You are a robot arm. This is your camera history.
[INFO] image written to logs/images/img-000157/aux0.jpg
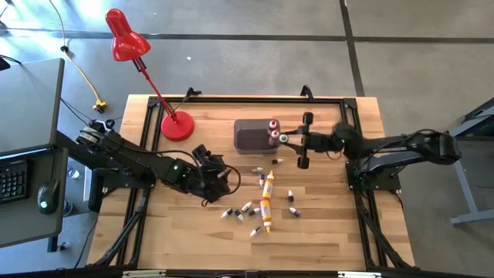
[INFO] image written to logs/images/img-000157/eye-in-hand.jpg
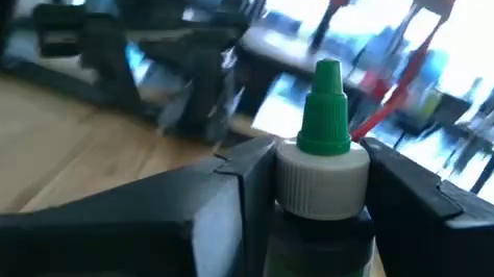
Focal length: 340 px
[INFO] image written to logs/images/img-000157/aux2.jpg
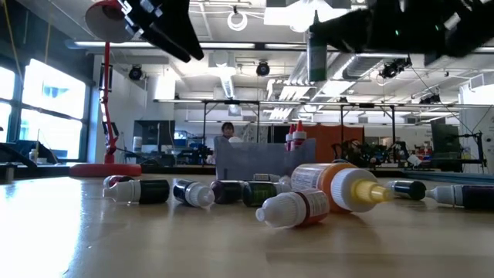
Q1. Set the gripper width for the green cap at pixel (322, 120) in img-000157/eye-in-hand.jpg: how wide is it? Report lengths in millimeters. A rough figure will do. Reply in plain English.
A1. 12 mm wide.

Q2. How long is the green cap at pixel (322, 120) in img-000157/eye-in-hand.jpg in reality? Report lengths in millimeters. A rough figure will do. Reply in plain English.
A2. I'd guess 26 mm.

